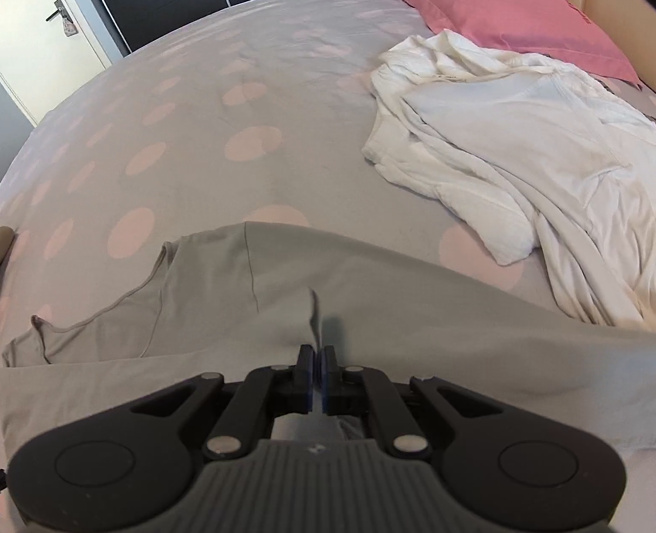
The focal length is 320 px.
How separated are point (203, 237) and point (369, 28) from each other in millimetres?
589

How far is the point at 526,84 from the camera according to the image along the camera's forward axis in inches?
9.66

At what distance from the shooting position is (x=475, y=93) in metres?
0.269

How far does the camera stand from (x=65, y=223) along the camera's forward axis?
38.2 cm

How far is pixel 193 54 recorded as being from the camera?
654 millimetres

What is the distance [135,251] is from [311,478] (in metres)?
0.348

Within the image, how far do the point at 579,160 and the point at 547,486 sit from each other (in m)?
0.300

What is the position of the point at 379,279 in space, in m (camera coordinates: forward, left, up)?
(0.250, -0.041, -0.010)

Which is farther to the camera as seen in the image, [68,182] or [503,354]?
[68,182]

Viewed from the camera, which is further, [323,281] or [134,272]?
[134,272]

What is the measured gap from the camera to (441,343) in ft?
0.708

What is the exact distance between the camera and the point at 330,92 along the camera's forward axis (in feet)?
1.330

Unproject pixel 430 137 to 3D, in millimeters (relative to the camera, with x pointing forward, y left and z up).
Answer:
(295, -106, 133)

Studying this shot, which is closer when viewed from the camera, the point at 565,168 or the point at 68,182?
the point at 565,168

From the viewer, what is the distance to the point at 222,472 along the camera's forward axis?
0.046 meters

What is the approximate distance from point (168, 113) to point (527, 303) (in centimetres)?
60.5

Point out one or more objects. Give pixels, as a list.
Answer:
- pillow (514,21)

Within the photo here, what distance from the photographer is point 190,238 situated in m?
0.282
